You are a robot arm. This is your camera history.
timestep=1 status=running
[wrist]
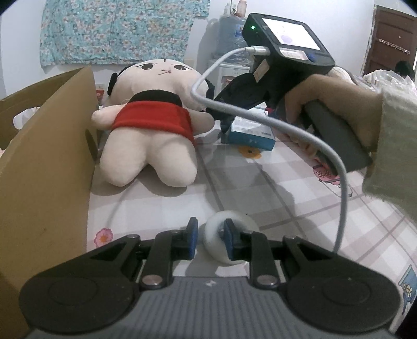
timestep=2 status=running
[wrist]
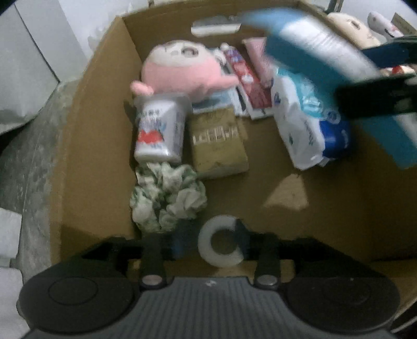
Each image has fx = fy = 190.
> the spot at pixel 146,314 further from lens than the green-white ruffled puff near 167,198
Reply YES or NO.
NO
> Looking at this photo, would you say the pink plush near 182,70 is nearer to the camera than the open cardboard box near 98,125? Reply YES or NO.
NO
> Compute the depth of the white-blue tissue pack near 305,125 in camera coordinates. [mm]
167 millimetres.
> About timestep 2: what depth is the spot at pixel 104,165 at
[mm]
Depth: 147 millimetres.
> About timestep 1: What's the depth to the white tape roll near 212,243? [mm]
Its depth is about 129 millimetres.
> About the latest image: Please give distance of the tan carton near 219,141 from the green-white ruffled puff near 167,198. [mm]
Just about 75 millimetres.
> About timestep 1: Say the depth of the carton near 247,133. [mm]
Its depth is about 255 millimetres.
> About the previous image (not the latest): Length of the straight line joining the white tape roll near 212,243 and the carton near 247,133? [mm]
About 169 millimetres, straight-line.
